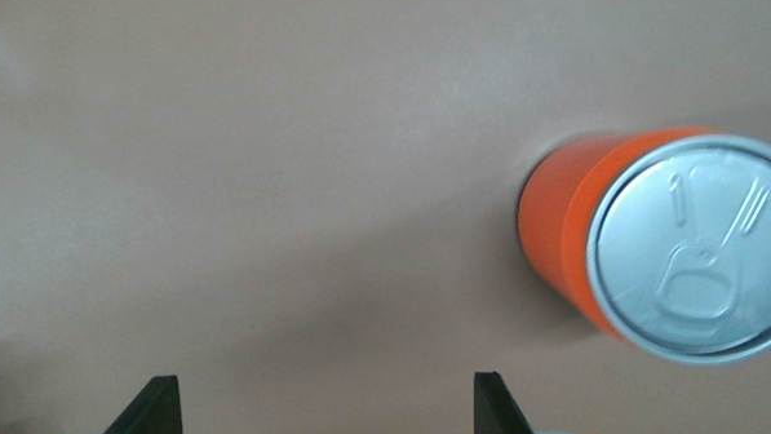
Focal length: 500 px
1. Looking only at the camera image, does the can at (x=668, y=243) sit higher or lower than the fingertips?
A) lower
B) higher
B) higher
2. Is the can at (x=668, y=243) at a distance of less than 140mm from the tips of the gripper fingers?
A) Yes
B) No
B) No
